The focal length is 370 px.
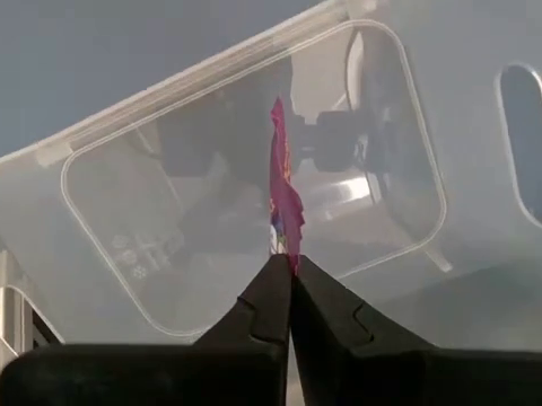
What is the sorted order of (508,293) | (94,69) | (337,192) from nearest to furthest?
(94,69) < (337,192) < (508,293)

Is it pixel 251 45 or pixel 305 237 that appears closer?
pixel 251 45

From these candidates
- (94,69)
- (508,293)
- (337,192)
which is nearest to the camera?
(94,69)

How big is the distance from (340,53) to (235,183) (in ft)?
0.248

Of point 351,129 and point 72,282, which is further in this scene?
point 72,282

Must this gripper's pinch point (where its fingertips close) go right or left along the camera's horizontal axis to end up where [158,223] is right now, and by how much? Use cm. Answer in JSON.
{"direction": "left", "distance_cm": 6.4}

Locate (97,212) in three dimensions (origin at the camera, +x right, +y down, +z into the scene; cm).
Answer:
(-8.8, 0.5, 18.1)

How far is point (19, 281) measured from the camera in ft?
0.630

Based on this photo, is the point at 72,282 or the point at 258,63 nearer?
the point at 258,63

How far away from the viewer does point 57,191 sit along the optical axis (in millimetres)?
176

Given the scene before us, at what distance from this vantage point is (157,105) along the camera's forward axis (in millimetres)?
164

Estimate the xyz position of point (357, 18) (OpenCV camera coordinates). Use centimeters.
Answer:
(3.7, -7.9, 15.6)

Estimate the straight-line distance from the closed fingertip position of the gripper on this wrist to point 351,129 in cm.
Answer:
8.8

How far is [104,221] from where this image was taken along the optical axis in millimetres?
183

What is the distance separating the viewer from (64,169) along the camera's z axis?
0.562ft

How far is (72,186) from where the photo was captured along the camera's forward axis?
0.575ft

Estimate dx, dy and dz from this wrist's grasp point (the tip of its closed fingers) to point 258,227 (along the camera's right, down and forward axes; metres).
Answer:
(-0.014, -0.006, 0.078)

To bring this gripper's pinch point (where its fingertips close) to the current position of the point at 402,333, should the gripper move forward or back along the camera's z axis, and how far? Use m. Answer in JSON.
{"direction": "back", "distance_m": 0.046}

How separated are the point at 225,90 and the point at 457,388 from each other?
0.490 ft

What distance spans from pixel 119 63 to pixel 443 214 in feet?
0.570

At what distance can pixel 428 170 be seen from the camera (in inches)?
7.20

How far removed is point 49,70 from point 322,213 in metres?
0.143

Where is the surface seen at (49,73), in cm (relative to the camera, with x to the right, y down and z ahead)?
(-9.8, -5.7, 15.6)

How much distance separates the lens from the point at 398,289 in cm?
20.2

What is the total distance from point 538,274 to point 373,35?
6.25 inches

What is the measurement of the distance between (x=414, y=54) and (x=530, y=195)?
9.8cm

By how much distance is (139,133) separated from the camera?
168 millimetres
